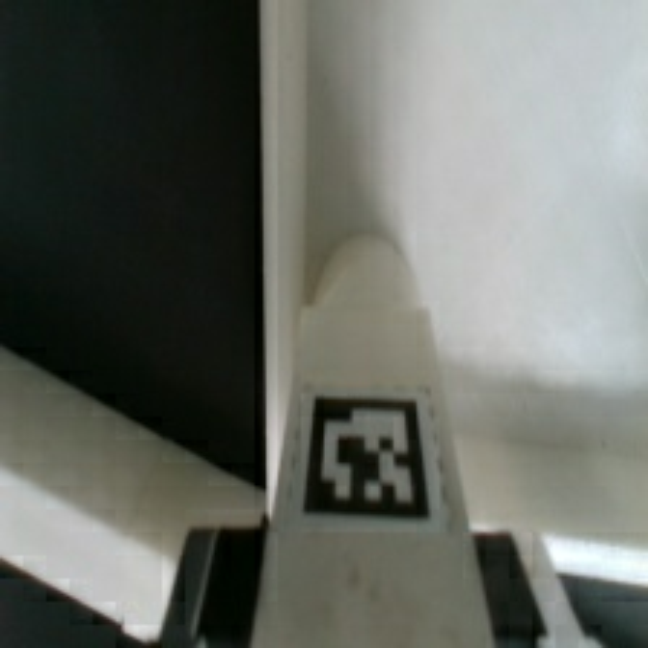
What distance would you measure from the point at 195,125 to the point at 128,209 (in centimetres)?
2.8

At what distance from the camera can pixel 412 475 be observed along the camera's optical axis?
7.1 centimetres

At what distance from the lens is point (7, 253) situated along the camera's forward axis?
151mm

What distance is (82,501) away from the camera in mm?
144

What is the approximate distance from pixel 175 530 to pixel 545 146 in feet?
0.420

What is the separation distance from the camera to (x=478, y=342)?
0.454 ft

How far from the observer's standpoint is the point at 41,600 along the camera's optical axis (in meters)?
0.185

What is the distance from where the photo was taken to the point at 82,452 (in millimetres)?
151

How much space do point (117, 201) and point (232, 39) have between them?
4.8 cm

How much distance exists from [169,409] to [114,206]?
4.2 cm

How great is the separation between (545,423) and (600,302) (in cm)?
2.6

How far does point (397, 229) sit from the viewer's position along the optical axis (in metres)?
0.133

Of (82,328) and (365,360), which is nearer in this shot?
(365,360)

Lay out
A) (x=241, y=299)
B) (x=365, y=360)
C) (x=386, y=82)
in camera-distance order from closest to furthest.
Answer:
(x=365, y=360) < (x=386, y=82) < (x=241, y=299)

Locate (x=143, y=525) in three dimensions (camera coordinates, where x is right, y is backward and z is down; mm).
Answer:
(-59, -146, 37)

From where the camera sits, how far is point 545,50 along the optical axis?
0.388 ft

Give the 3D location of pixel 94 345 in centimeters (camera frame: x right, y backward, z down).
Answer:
(-8.0, -15.6, 0.5)

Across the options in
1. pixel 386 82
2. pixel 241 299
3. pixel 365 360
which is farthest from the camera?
pixel 241 299

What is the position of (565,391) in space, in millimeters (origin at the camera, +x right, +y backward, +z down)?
(72, -140, 13)

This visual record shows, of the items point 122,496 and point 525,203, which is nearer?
point 525,203

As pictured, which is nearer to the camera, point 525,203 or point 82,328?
point 525,203

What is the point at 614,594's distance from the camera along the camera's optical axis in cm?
15.6

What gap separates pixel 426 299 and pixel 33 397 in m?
0.132
